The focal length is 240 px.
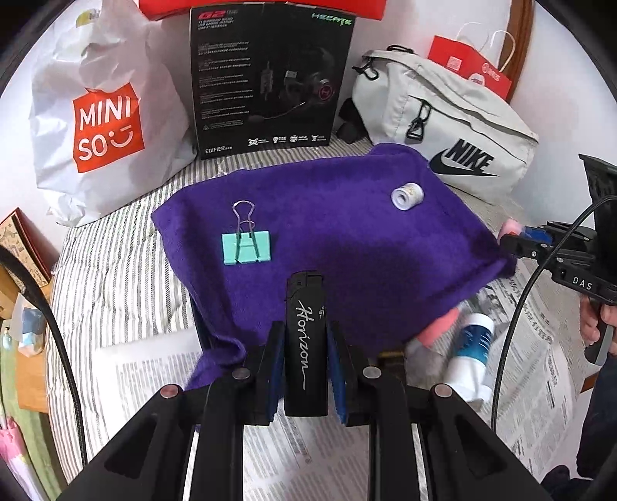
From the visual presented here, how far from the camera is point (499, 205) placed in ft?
1.184

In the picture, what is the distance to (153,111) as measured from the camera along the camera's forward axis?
0.547 ft

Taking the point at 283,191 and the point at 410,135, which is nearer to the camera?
the point at 283,191

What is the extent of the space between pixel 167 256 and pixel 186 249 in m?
0.018

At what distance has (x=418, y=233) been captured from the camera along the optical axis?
25.8 cm

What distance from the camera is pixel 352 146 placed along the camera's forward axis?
1.240 ft

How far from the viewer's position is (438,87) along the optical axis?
9.22 inches

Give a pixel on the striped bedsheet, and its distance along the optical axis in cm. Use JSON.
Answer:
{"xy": [115, 262], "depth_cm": 19.8}

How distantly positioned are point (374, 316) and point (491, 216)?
0.343m

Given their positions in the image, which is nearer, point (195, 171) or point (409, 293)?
point (409, 293)

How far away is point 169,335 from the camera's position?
0.546 ft

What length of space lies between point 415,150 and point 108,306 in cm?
43.9

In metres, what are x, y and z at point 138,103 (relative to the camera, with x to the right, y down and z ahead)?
(-0.154, -0.152, 0.138)

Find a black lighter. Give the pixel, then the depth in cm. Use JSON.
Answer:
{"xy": [304, 339], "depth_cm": 11.5}

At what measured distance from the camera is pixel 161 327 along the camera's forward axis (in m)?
0.171

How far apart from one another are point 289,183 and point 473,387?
0.270m

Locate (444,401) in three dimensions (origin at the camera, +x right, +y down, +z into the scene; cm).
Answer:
(4.3, 4.2, 5.6)

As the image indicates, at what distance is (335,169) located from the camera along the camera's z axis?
0.271 metres

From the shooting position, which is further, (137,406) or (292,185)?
(292,185)
